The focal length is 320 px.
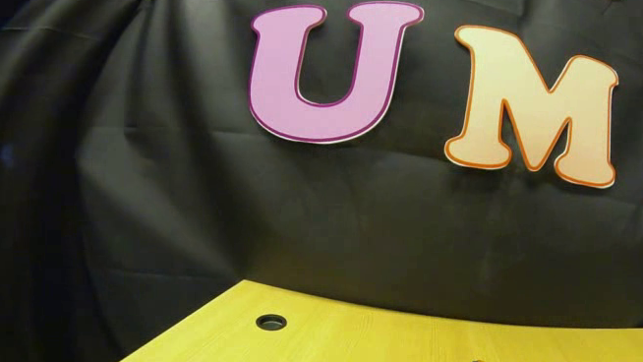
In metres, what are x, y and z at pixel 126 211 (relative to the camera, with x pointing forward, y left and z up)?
(0.632, 0.461, -0.051)

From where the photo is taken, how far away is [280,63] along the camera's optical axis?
1.803 feet

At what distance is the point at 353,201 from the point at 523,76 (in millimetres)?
423

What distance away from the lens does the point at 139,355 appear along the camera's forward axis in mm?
364

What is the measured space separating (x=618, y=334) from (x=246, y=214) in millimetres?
1015

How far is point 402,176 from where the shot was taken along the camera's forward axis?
0.548m

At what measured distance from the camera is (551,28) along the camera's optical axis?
1.456 feet

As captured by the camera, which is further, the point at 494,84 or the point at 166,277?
the point at 166,277

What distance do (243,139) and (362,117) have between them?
9.11 inches

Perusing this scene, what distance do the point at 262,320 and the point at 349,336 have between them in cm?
17.2

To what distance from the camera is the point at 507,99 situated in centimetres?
48.1

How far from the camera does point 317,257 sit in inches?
24.47

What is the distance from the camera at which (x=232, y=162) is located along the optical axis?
0.612 meters

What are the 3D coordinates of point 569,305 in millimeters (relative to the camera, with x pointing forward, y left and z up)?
(495, -558, -305)

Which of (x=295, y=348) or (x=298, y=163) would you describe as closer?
(x=295, y=348)

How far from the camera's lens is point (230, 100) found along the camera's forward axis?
0.588m

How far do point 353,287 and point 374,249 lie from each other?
0.111 metres

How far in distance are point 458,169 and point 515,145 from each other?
0.123m

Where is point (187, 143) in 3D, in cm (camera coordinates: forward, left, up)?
(62.1, 28.5, 9.9)

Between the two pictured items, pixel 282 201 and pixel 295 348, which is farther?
pixel 282 201

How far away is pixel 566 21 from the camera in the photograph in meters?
0.431
